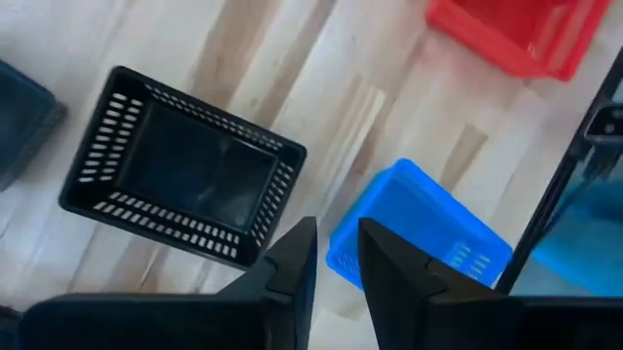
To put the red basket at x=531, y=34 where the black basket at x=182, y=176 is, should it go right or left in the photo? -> left
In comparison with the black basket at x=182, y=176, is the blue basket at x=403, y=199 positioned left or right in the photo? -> right
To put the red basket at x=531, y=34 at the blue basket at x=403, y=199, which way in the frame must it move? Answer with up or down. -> down
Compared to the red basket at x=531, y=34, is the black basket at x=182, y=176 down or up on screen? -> down
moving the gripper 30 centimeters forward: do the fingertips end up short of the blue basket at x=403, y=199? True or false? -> false
